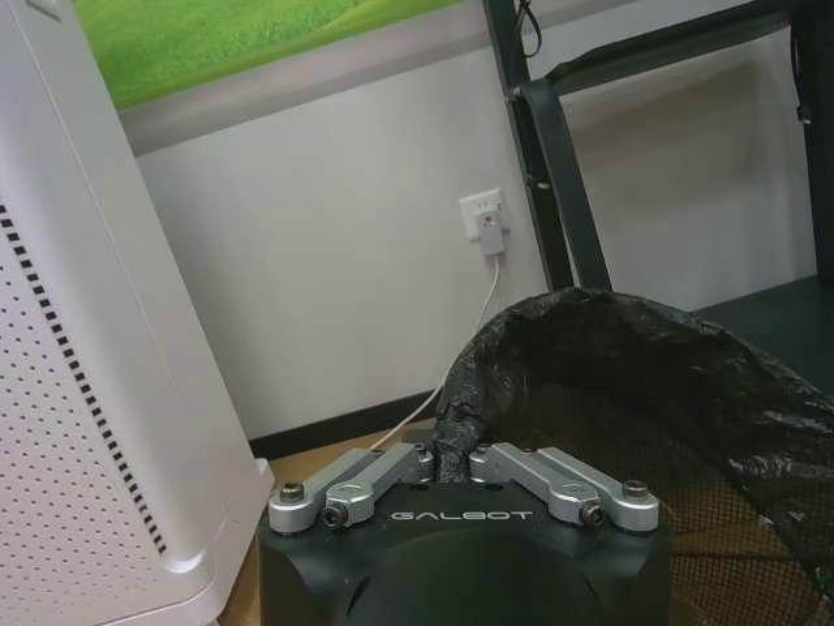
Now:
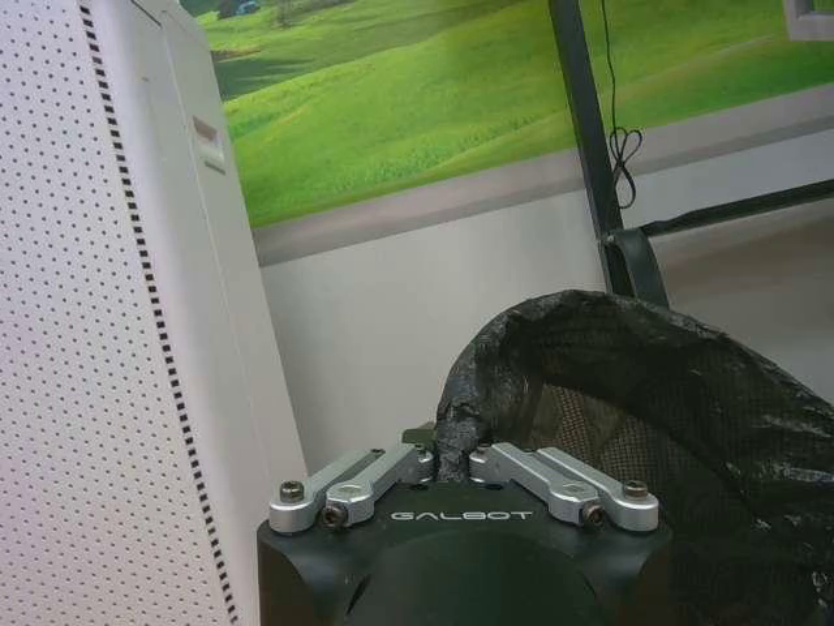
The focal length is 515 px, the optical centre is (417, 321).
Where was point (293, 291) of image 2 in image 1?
[183, 180]
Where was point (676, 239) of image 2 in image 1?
[587, 97]
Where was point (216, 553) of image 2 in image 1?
[111, 446]
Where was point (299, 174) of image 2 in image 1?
[169, 39]
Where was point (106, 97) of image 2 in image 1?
out of view
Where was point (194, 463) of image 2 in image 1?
[67, 353]
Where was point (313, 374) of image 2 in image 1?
[218, 271]
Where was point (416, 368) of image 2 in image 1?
[328, 254]
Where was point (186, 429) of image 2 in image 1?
[51, 317]
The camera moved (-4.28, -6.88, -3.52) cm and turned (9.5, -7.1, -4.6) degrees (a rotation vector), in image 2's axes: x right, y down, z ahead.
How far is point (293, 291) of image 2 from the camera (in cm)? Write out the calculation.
Match in image 1: (183, 180)
Lens distortion: small
Corrected for the turn = (183, 180) rotated by (-9.5, 7.1, 4.6) degrees = (270, 258)
Disparity in y = 258 − 291 = -33 px
Pixels from centre = 258 − 321 = -63 px
Depth = (focal length × move down − pixels from centre × move ahead) / disparity = (515 × (-6.88) − (-63) × (-3.52)) / (-33) = (-3543.2 − 221.76) / (-33) = -3764.96 / (-33) = 114.1 cm
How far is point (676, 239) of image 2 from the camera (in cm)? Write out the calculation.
Match in image 1: (587, 97)
Lens distortion: small
Corrected for the turn = (587, 97) rotated by (-9.5, 7.1, 4.6) degrees = (664, 200)
Disparity in y = 200 − 239 = -39 px
Pixels from centre = 200 − 321 = -121 px
Depth = (focal length × move down − pixels from centre × move ahead) / disparity = (515 × (-6.88) − (-121) × (-3.52)) / (-39) = (-3543.2 − 425.92) / (-39) = -3969.12 / (-39) = 101.8 cm
